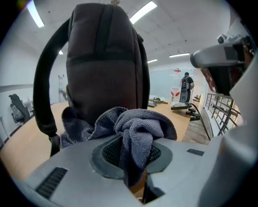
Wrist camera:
Depth check: which is nearer the camera, the cloth at pixel [137, 129] or the spot at pixel [160, 58]? Reply in plain English.
The nearer to the camera, of the cloth at pixel [137, 129] and the spot at pixel [160, 58], is the cloth at pixel [137, 129].
Which of the spot at pixel [175, 94] and the spot at pixel [172, 130] is at the front, depth-wise? Reply in plain English.
Between the spot at pixel [175, 94] and the spot at pixel [172, 130], the one more in the foreground is the spot at pixel [172, 130].
Estimate the camera's range to the spot at pixel [153, 94]. Use meters. Reply in plain English.
From where the picture was taken, the spot at pixel [153, 94] is about 5.37 meters away.
I need to know which of the spot at pixel [174, 66] and the spot at pixel [157, 76] is farther from the camera. Reply in plain English.
Of the pair the spot at pixel [174, 66] and the spot at pixel [157, 76], the one farther out is the spot at pixel [157, 76].
Estimate how far the cloth at pixel [137, 129] lies from the spot at pixel [171, 103] in the physical scene. Use meters. Reply in plain English.
The direct distance between the spot at pixel [171, 103] and the cloth at pixel [137, 129] works out to 0.54 meters.
Based on this photo, what's the distance between the spot at pixel [160, 58] and the spot at pixel [175, 94] (meters)? Reply in plain English.
A straight line from the spot at pixel [160, 58] to the spot at pixel [175, 94] would be 5.53 meters long.
